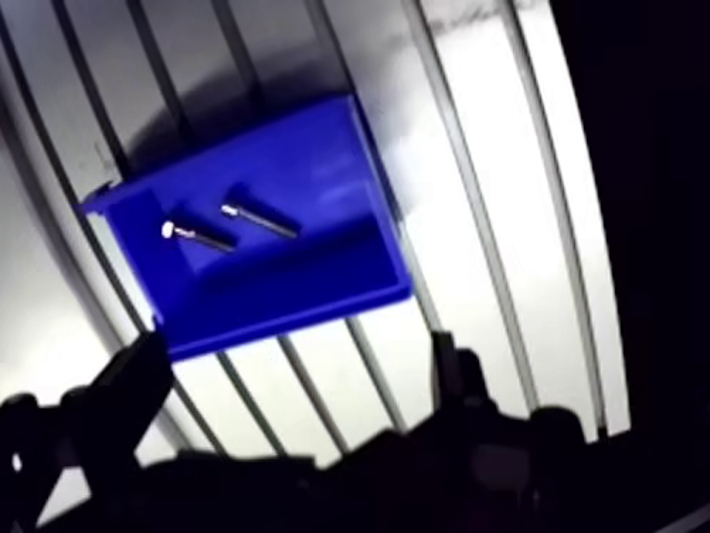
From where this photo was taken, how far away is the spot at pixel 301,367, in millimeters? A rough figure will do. 382 millimeters
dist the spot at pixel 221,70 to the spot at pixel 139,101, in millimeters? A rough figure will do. 57 millimeters
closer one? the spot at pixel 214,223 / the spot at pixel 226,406 the spot at pixel 214,223
